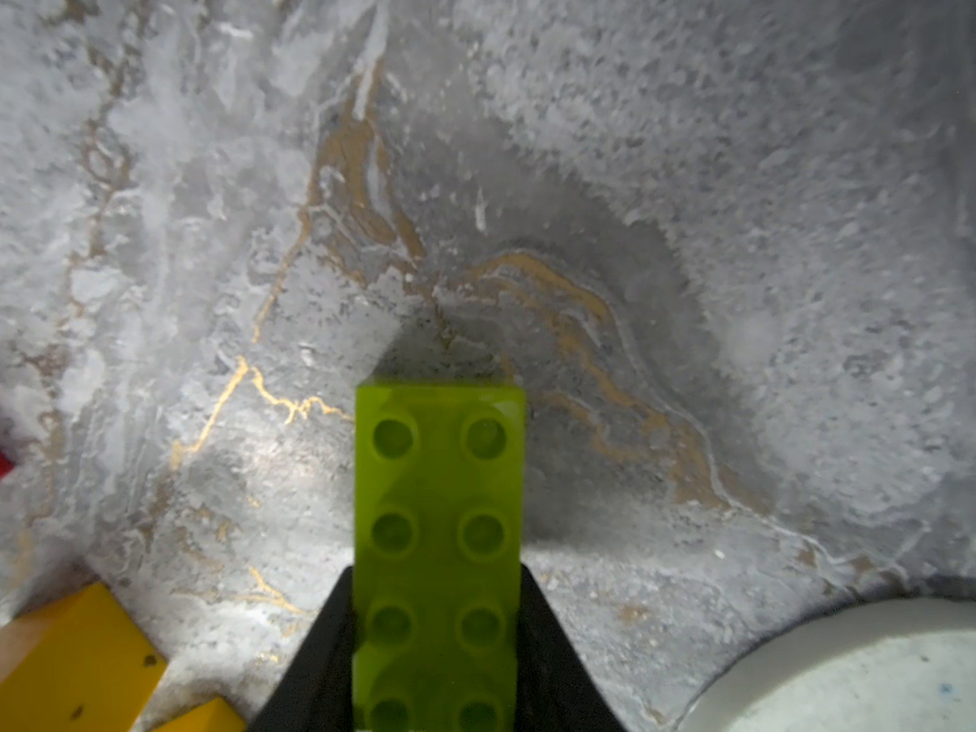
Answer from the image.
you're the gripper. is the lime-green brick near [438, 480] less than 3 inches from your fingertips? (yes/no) Yes.
